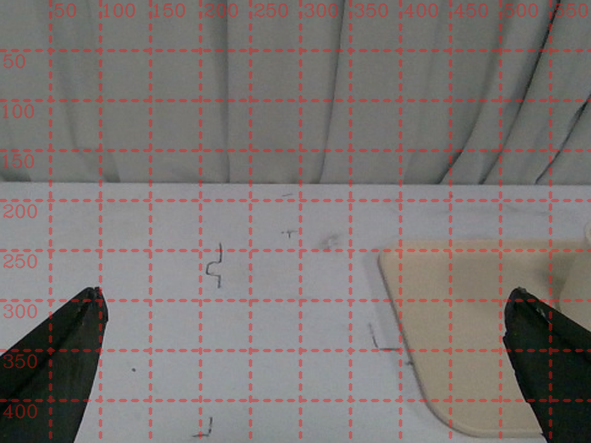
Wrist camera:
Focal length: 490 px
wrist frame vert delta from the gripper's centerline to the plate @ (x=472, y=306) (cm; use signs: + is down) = +25.2
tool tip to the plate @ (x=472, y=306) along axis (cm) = 26.1
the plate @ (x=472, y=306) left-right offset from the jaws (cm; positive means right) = +19.8
